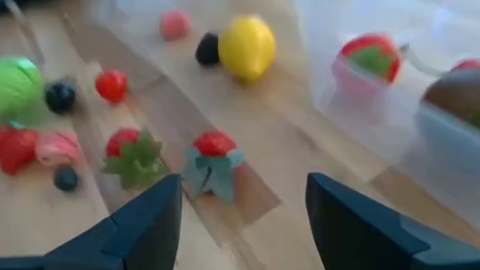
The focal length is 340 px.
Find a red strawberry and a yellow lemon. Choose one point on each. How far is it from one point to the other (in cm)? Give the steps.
Red strawberry: at (213, 143), depth ≈ 18.9 cm
Yellow lemon: at (247, 44), depth ≈ 23.9 cm
Difference in the image plane ≈ 7.2 cm
Depth difference = 23.9 - 18.9 = 5.0 cm
Total distance = √(difference in the image plane² + depth difference²) = √(7.2² + 5.0²) = 8.8 cm
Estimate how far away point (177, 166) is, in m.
0.220
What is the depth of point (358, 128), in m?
0.215
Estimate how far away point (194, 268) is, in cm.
17.6
